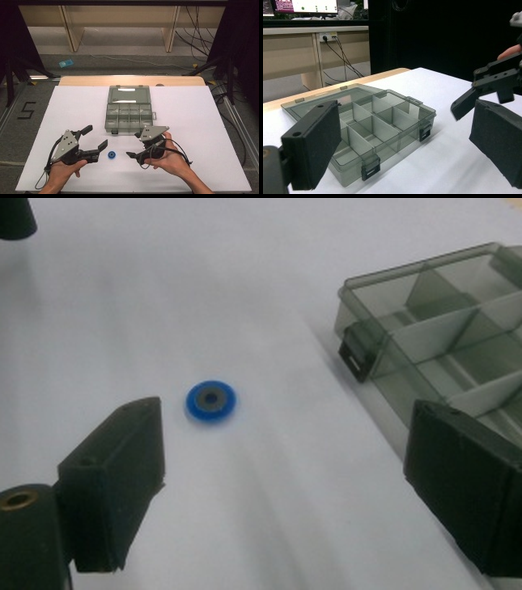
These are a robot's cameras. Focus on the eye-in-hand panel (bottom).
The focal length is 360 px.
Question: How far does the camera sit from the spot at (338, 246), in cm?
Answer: Approx. 31.9cm.

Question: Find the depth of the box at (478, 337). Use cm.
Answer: Approx. 21.8cm.

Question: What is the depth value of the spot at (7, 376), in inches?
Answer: Approx. 8.5in.

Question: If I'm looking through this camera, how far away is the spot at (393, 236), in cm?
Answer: Approx. 33.4cm.

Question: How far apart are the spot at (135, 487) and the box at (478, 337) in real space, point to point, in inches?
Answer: Approx. 8.6in.

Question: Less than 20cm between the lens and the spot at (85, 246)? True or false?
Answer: False.

